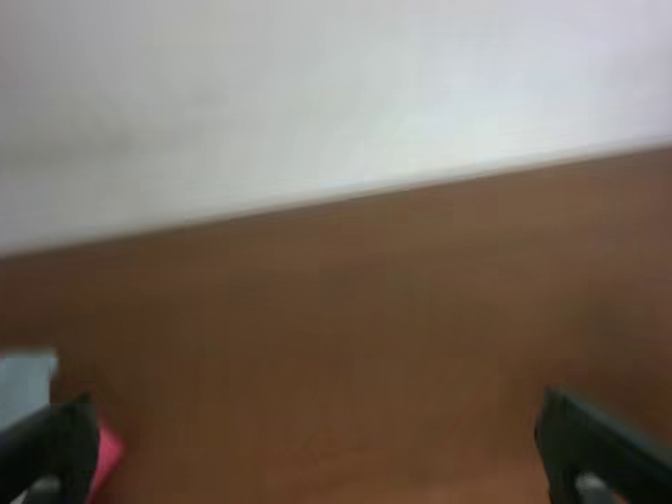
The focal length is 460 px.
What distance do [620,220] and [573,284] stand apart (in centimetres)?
15.0

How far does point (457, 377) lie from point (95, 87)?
498mm

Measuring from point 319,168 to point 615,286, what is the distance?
37.7 cm

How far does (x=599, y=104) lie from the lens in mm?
654

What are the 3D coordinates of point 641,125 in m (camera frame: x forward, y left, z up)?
(0.689, -0.457, 0.190)

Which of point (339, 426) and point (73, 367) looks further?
point (73, 367)

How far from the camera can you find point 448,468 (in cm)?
33.1

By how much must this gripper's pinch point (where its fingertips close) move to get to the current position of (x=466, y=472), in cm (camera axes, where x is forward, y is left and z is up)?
(23.2, -9.8, -12.4)

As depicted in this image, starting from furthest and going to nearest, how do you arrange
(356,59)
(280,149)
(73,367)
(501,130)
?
(501,130), (280,149), (356,59), (73,367)

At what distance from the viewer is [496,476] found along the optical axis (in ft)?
1.062

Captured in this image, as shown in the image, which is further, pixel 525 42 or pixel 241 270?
pixel 525 42

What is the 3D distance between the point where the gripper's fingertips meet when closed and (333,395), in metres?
0.306

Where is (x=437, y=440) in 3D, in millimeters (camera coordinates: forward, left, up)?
(349, -77, -144)

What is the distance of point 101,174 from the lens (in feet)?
1.879

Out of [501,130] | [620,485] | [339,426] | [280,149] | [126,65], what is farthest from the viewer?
[501,130]

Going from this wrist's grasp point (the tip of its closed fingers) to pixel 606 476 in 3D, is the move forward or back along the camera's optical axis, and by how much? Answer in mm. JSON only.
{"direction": "back", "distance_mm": 20}

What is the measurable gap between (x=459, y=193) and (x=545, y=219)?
11.7 cm

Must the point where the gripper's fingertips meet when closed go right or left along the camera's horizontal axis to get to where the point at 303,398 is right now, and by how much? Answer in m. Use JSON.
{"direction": "left", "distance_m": 0.024}

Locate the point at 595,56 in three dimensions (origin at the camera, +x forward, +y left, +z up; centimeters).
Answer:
(61.0, -34.4, 25.9)

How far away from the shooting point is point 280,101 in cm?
56.4

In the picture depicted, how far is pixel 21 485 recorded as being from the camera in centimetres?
7.0

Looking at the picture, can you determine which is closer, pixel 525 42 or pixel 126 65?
pixel 126 65

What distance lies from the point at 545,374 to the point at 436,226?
0.239m

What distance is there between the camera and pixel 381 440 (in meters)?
0.352

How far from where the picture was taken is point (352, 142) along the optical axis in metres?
0.614

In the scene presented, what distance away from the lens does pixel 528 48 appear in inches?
23.05

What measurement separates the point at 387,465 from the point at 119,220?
48.0 centimetres
